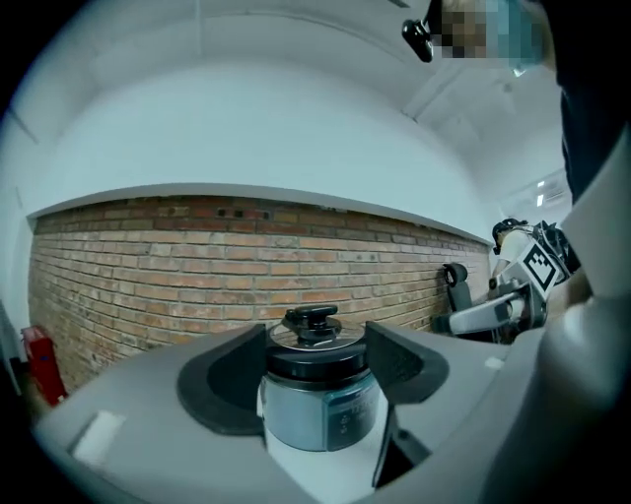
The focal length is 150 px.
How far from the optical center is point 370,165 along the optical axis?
2.256 feet

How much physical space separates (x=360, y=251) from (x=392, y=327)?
2.246 ft

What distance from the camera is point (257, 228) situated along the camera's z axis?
600mm

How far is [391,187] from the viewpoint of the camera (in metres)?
0.702

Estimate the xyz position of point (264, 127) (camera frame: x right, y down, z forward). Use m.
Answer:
(-0.229, -0.564, 0.549)

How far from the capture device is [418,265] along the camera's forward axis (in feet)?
2.773

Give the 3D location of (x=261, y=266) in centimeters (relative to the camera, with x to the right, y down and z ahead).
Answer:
(-21.2, 6.4, 57.4)

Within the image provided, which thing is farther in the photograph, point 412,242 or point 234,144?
point 412,242

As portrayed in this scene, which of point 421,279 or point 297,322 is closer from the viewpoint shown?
point 297,322

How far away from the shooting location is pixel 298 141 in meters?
0.582

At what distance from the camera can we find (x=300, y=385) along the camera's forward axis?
16.9cm

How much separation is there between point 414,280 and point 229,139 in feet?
3.971

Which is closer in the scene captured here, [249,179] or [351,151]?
[249,179]

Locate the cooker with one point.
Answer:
(317, 409)

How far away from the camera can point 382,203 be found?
65.1cm

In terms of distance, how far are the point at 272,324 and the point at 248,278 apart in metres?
0.205

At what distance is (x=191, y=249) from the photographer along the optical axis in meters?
0.501

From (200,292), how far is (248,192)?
1.421 ft
